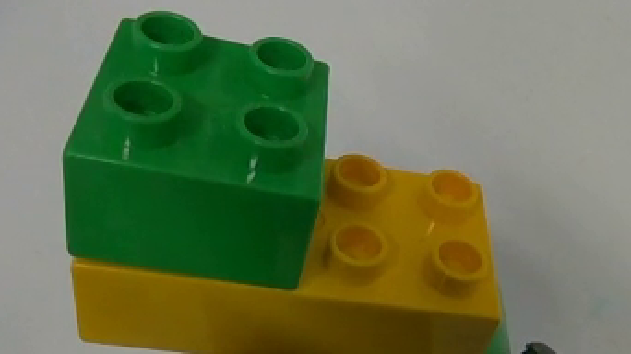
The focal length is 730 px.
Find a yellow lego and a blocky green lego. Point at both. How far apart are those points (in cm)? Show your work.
Yellow lego: at (395, 297), depth ~ 11.3 cm
Blocky green lego: at (194, 150), depth ~ 9.5 cm
Offset across the image ~ 3.3 cm
Depth offset = 11.3 - 9.5 = 1.8 cm
Straight-line distance = sqrt(offset across the image**2 + depth offset**2) = sqrt(3.3**2 + 1.8**2) = 3.8 cm
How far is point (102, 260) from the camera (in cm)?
10.1
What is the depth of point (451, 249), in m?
0.119
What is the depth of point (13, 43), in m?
0.392
